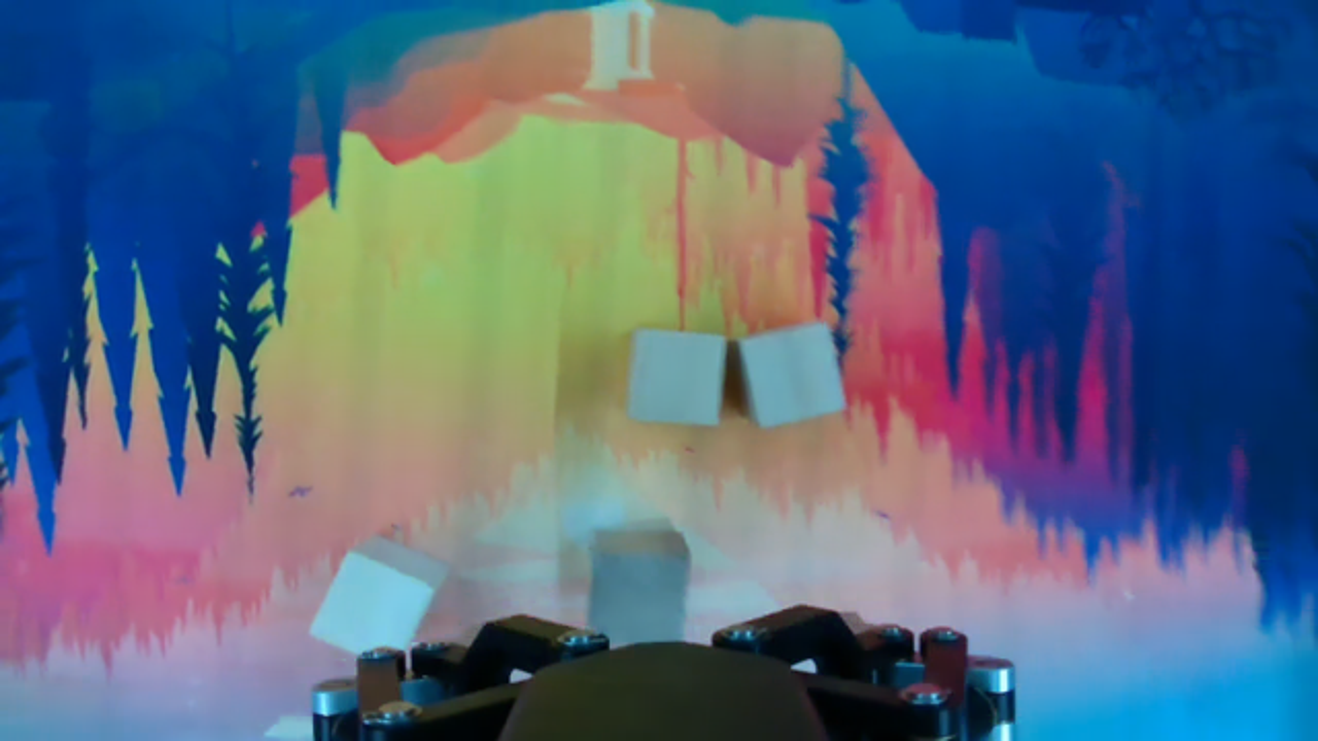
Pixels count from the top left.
The block at <392, 577> measures 3.6 cm across.
